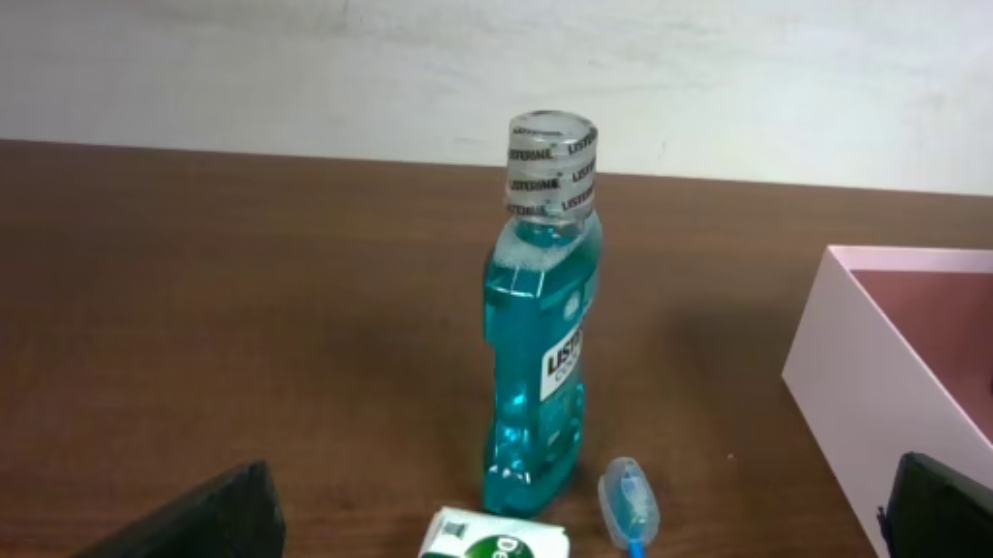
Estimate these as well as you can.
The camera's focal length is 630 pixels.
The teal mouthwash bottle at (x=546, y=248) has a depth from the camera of 0.224 m.
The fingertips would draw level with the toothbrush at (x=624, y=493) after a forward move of 0.134 m.
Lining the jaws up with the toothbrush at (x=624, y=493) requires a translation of 0.015 m to the right and 0.138 m down.
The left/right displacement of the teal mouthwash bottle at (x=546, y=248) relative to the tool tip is 0.015 m to the left.
